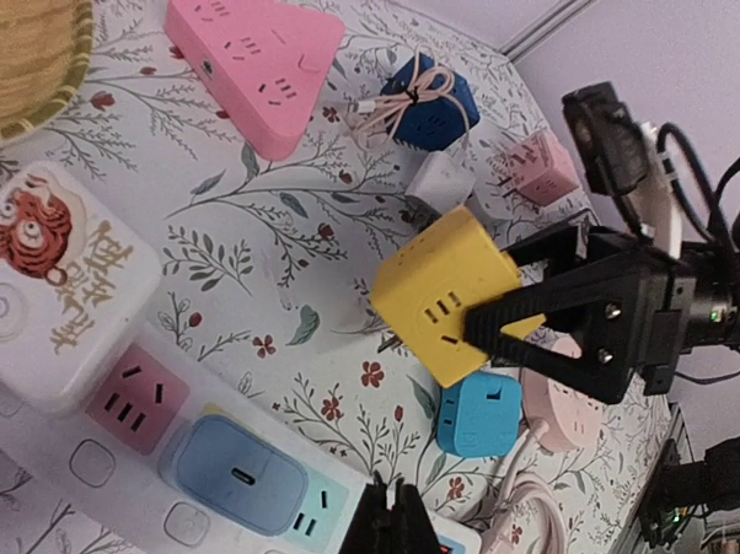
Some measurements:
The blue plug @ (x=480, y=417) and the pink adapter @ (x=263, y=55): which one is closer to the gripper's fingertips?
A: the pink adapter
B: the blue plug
B
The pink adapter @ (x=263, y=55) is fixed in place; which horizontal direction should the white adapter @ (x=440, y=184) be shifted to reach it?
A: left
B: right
A
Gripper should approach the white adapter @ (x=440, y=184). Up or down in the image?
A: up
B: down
A
